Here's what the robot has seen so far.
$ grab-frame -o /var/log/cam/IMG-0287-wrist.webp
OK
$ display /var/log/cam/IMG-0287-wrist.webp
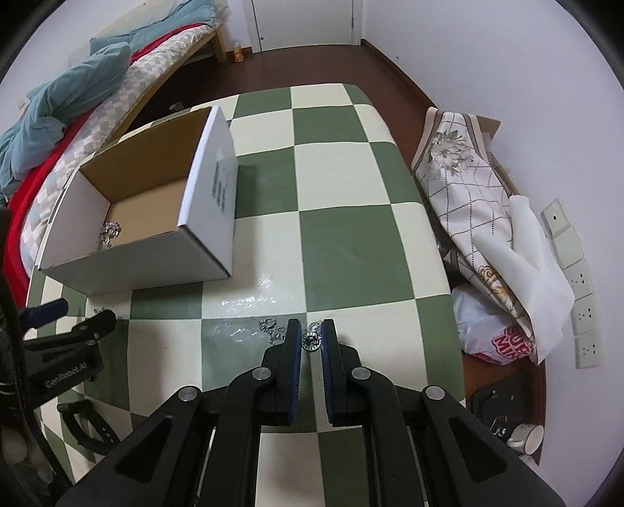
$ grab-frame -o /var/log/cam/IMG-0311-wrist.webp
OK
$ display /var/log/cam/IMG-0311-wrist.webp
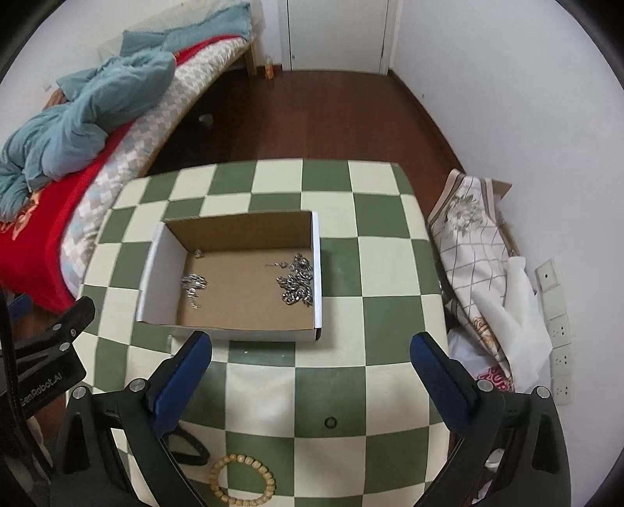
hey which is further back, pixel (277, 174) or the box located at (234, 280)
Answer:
pixel (277, 174)
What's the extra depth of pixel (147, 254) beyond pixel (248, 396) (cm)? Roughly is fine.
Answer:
8
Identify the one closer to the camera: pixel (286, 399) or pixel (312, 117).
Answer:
pixel (286, 399)
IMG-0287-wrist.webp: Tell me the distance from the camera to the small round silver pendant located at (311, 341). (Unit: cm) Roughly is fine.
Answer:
15
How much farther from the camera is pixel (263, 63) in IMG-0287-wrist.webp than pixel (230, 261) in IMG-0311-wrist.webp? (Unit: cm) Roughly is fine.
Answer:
100
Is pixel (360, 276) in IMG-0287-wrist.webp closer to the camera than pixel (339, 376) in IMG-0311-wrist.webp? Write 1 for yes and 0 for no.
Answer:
1
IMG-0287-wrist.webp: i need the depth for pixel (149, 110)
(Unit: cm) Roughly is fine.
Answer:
114
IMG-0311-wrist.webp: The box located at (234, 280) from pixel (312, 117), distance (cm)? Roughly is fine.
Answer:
128
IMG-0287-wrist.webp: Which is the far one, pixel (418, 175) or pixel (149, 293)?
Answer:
pixel (418, 175)
